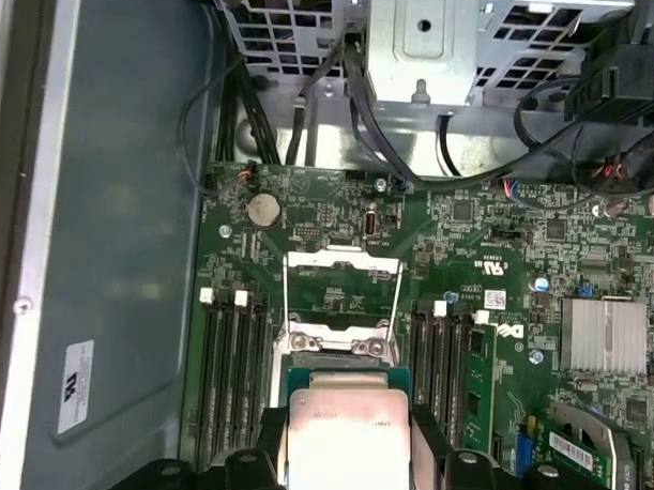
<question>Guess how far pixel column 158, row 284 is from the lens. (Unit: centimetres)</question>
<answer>21.5 cm</answer>
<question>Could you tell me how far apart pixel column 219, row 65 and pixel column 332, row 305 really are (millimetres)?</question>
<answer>169 mm</answer>
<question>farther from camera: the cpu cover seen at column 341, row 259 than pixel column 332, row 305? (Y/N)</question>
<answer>N</answer>
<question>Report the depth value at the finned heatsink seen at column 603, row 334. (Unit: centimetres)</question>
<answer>24.6 cm</answer>
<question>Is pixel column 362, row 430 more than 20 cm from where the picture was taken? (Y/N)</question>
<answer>N</answer>
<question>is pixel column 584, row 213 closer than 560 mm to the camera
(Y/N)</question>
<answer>Y</answer>
